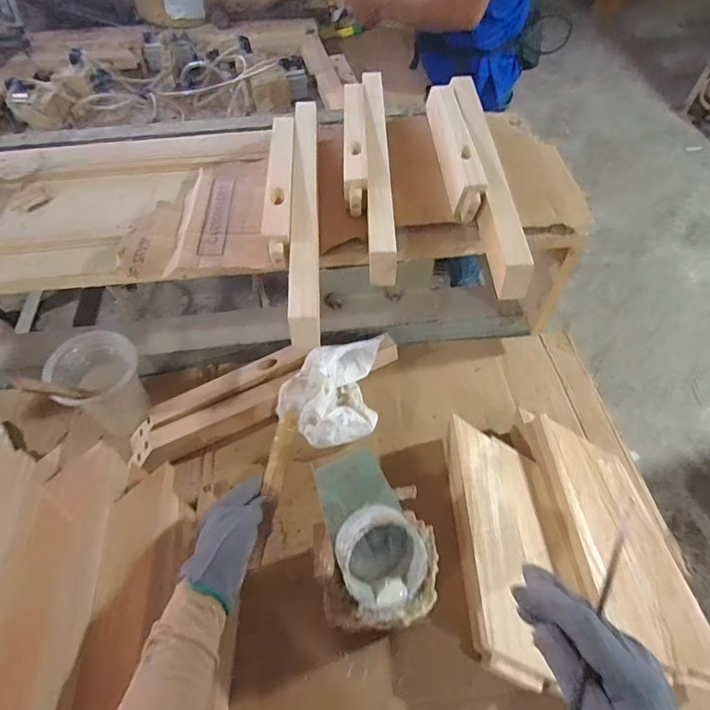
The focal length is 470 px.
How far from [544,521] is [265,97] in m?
1.14

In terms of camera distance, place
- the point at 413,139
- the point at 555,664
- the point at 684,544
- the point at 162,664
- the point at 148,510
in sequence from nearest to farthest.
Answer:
the point at 555,664 → the point at 162,664 → the point at 148,510 → the point at 413,139 → the point at 684,544

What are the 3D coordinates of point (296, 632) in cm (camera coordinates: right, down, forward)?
(-7.5, 35.4, 59.5)

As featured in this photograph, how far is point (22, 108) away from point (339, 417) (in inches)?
44.03

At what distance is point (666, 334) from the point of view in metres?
1.76

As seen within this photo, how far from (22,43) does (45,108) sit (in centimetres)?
38.0

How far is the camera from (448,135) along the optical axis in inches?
24.60

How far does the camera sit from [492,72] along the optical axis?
1.17 metres

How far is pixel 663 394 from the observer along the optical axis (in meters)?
1.62

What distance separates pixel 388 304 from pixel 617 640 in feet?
1.89

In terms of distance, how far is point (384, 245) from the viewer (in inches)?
20.27

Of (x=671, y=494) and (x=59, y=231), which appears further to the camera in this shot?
(x=671, y=494)

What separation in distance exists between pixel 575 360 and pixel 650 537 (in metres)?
0.31

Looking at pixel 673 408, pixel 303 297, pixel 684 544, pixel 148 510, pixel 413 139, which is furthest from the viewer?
pixel 673 408

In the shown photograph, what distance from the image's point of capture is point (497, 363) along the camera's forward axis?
79.9 centimetres

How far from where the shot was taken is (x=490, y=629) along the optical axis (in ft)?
1.66

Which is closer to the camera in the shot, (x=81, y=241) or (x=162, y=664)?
(x=162, y=664)

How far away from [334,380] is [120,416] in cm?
32.8

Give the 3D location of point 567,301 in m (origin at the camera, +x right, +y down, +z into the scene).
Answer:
(0.845, -0.211, 1.854)

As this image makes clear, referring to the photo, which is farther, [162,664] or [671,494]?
[671,494]

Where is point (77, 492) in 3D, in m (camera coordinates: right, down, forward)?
(-0.281, 0.139, 0.471)

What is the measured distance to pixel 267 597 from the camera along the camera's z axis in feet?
1.96

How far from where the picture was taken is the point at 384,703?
535 mm
